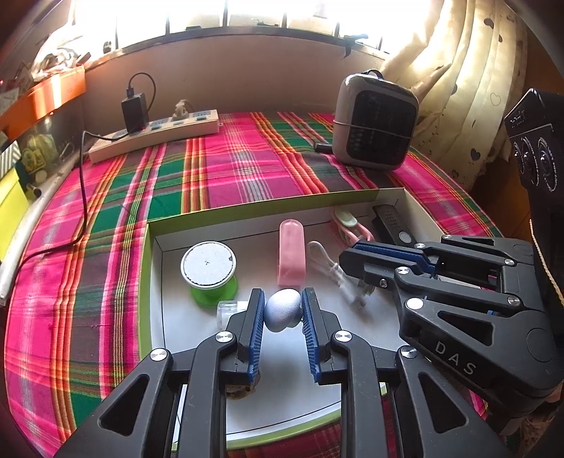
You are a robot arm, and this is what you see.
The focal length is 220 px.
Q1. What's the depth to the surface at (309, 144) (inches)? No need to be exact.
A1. 13

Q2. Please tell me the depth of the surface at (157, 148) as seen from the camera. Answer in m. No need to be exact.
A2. 0.29

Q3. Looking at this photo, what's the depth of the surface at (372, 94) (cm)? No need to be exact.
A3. 20

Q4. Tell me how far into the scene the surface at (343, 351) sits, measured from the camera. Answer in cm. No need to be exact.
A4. 7

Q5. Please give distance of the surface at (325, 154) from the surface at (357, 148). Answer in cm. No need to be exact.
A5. 6

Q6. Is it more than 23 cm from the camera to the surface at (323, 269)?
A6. No

